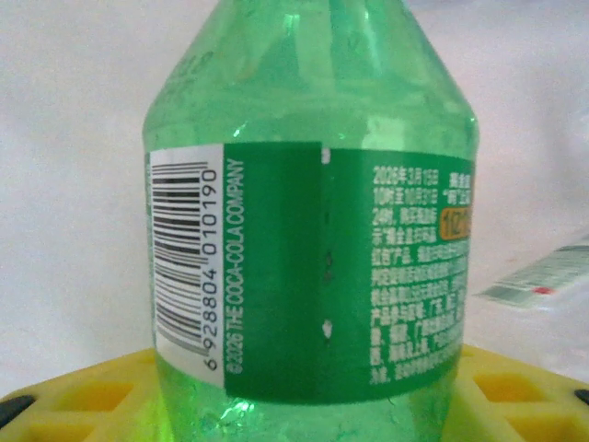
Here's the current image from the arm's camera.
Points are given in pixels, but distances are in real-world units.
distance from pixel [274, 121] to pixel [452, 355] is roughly 0.05 meters
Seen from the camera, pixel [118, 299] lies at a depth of 0.13 meters.
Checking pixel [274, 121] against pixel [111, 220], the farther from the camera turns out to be pixel [111, 220].
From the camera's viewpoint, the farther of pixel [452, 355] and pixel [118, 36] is pixel [118, 36].
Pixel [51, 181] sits 0.12 meters from the camera.
